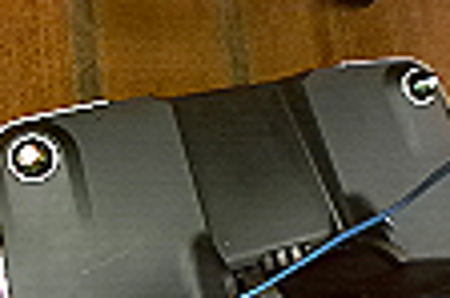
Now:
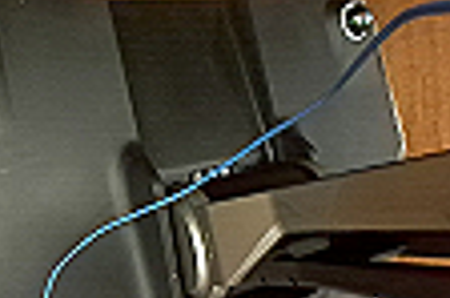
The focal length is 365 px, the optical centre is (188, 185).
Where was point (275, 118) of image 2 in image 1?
[343, 196]
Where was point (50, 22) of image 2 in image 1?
[122, 129]
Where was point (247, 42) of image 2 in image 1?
[306, 120]
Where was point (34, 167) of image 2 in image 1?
[112, 265]
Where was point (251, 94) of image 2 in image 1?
[313, 171]
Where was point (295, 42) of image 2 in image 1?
[356, 115]
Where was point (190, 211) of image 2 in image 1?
out of view
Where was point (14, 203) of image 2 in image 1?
out of view
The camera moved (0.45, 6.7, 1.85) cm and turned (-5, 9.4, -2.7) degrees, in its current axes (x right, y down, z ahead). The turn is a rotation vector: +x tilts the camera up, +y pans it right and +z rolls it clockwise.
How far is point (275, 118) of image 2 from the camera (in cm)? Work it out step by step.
Same point in image 1: (343, 196)
Lens distortion: small
With the camera's turn undone = (343, 196) rotated by (5, -9.4, 2.7) degrees = (276, 170)
Parallax in y = 170 - 118 = 52 px
Pixels from centre = 170 - 185 = -15 px
Depth = (focal length × move down - pixels from centre × move ahead) / parallax = (365 × 6.7 - (-15) × 1.85) / 52 = (2445.5 - (-27.75)) / 52 = 2473.25 / 52 = 47.6 cm
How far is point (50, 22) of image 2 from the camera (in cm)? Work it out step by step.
Same point in image 1: (122, 129)
Lens distortion: small
With the camera's turn undone = (122, 129) rotated by (5, -9.4, 2.7) degrees = (60, 88)
Parallax in y = 88 - 22 = 66 px
Pixels from centre = 88 - 185 = -97 px
Depth = (focal length × move down - pixels from centre × move ahead) / parallax = (365 × 6.7 - (-97) × 1.85) / 66 = (2445.5 - (-179.45)) / 66 = 2624.95 / 66 = 39.8 cm
